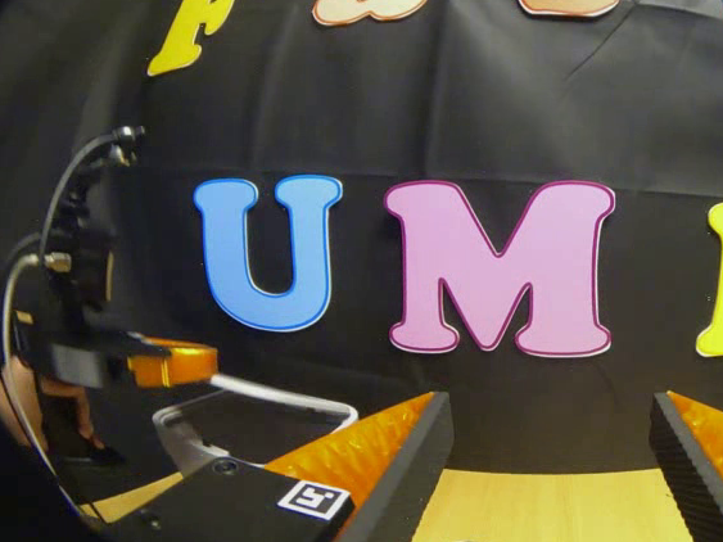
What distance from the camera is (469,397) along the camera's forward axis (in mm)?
666

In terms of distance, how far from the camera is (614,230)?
0.525 meters

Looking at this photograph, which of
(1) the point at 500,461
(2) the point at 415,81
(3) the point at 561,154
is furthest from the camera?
(1) the point at 500,461

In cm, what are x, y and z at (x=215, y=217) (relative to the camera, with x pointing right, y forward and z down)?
(-29.3, 75.5, -10.2)

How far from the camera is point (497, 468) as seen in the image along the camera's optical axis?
691 mm

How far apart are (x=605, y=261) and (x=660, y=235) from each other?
10.3 centimetres

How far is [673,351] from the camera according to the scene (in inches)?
20.31

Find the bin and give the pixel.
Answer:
(256, 418)

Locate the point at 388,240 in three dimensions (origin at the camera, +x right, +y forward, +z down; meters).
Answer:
(0.043, 0.661, -0.055)

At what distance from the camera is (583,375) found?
1.911ft

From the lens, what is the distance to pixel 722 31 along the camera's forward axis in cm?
39.8

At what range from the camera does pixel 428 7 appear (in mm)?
595

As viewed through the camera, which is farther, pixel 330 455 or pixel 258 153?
pixel 258 153

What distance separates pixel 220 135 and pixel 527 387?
2.464 feet

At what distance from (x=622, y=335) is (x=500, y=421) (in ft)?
0.917

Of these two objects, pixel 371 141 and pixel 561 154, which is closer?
pixel 561 154

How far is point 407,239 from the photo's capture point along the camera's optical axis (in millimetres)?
643

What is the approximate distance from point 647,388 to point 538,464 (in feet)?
0.894
